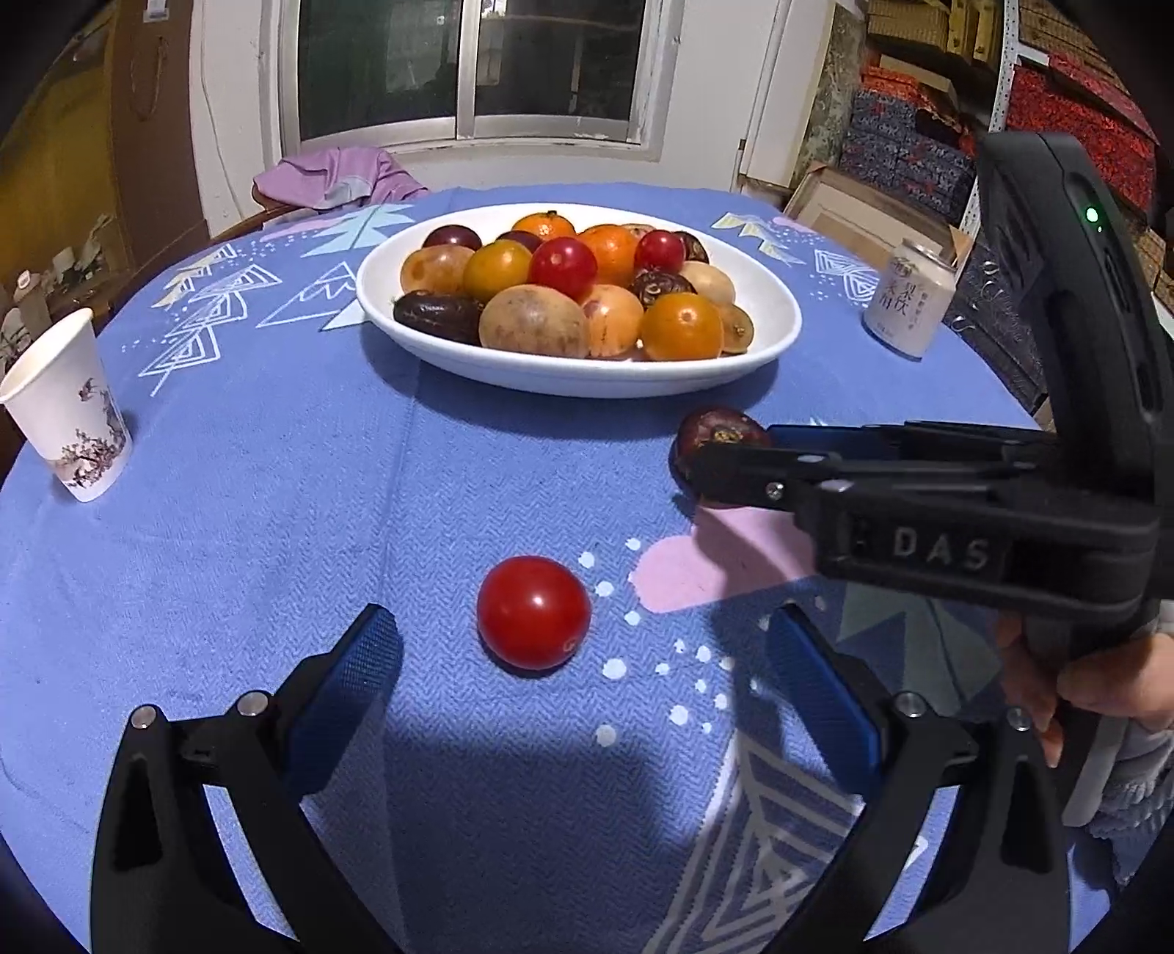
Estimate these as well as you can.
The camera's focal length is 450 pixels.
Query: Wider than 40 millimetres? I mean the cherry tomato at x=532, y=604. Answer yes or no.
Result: no
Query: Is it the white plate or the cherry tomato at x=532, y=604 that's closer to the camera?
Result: the cherry tomato
